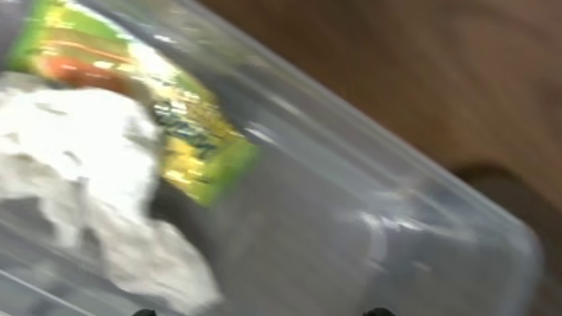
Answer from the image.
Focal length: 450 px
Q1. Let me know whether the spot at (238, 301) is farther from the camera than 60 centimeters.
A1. no

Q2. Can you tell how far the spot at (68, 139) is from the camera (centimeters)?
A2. around 20.3 centimeters

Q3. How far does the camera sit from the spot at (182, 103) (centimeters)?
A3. around 22.8 centimeters

